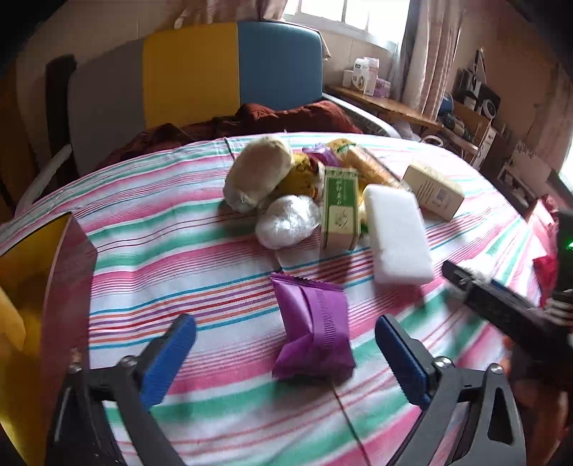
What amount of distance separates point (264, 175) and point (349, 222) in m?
0.083

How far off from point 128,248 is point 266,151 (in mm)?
157

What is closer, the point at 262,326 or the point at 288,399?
the point at 288,399

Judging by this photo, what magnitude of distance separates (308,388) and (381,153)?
419 mm

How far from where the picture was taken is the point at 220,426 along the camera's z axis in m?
0.091

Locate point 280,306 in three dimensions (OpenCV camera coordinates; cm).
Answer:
(-0.2, 3.2, 12.1)

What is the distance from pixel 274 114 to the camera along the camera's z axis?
20.19 inches

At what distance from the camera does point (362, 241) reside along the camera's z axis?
0.202 meters

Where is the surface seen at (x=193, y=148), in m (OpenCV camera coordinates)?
(-0.151, -0.168, 0.313)

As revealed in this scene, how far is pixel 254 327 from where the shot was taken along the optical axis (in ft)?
0.451

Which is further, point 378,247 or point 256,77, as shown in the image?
point 256,77

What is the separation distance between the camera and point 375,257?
0.548ft

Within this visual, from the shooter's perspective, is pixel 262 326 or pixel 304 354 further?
pixel 262 326

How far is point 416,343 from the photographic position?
76 millimetres

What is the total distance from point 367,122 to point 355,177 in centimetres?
63.7

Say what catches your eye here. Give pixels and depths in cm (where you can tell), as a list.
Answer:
- yellow-lined bag (36, 287)
- cream box (433, 190): 25.1 cm
- green carton (340, 212): 17.2 cm
- striped cloth (179, 251): 17.3 cm
- beige pouch (258, 176): 18.4 cm
- purple snack packet (312, 323): 10.9 cm

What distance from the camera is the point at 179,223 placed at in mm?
196

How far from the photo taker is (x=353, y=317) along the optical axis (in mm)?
148
